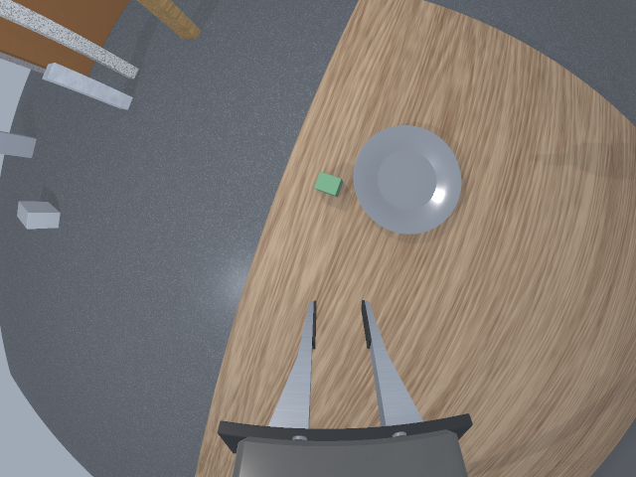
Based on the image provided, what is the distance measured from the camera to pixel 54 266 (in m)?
1.54

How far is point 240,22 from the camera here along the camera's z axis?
45.31 inches

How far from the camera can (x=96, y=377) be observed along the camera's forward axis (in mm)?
1521

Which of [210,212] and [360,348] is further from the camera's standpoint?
[210,212]

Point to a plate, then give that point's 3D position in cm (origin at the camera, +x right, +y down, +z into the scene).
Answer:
(407, 179), at (12.9, -8.5, 38.0)

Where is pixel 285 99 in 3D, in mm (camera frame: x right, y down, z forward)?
(-145, -620, 1133)

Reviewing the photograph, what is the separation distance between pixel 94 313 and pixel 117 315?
0.29 m

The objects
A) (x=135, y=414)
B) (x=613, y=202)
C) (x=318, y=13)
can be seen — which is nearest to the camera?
(x=613, y=202)

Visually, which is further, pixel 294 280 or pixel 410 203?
pixel 294 280

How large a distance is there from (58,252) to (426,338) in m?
2.50

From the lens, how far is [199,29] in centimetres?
117.0

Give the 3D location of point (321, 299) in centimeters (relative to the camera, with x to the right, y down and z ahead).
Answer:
(0.5, 9.3, 41.7)

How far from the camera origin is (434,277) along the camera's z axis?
38.4 centimetres

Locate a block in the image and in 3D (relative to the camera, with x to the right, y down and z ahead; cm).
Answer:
[328, 184], at (1.4, -7.4, 37.4)

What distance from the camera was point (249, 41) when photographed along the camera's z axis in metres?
1.15

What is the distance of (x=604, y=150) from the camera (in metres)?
0.30

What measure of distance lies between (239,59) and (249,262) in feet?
3.34

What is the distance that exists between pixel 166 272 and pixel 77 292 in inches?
40.82

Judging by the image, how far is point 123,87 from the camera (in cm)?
131.4
